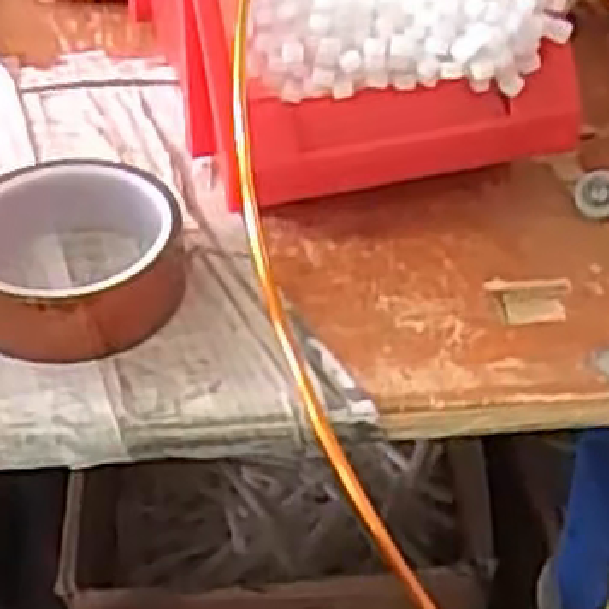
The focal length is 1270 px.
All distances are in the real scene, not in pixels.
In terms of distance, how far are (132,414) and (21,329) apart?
0.210 feet

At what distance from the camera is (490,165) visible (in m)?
0.562

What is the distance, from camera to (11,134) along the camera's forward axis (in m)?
0.614

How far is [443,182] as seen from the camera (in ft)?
1.856

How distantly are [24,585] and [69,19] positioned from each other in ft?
2.324

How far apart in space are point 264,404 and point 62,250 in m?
0.135

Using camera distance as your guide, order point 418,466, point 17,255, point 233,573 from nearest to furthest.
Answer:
1. point 17,255
2. point 233,573
3. point 418,466

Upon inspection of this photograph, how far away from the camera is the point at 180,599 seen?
3.015ft

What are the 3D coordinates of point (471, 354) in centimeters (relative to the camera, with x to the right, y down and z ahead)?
(6.4, 2.0, 48.9)

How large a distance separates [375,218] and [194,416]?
0.141m

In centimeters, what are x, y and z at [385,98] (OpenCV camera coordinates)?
(3.3, -8.4, 52.4)

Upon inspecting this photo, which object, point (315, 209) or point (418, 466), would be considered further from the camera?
point (418, 466)

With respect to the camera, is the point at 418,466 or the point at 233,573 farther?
the point at 418,466

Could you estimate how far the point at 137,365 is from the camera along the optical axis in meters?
0.487

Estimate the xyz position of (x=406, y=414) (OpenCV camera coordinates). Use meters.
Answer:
(0.037, 0.041, 0.468)

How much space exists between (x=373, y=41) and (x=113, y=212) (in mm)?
129

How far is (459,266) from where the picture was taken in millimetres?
531

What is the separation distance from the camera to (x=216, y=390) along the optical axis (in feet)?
1.558

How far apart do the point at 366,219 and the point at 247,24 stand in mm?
102

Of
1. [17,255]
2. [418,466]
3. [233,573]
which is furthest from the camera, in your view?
[418,466]

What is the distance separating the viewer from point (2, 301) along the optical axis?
485 millimetres

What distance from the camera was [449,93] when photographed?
52.4cm
